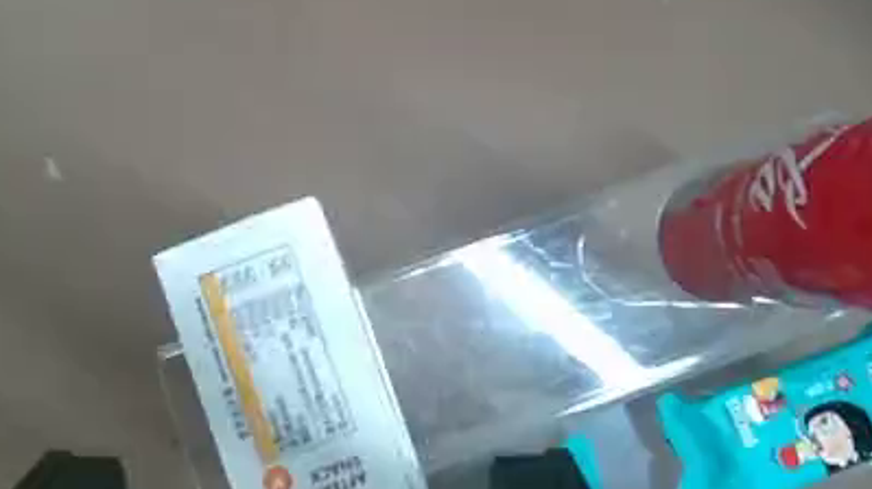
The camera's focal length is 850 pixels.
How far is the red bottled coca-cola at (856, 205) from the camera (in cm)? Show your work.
Actual size ≈ 4.7 cm
Edges: (856, 123), (858, 306)
Apparent size = √((858 − 856)² + (306 − 123)²) = 183 px
Depth = focal length × actual size ÷ apparent size = 850 × 4.7 ÷ 183 = 21.8 cm
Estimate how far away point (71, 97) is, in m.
0.48
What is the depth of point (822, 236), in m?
0.21
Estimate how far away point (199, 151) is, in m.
0.48
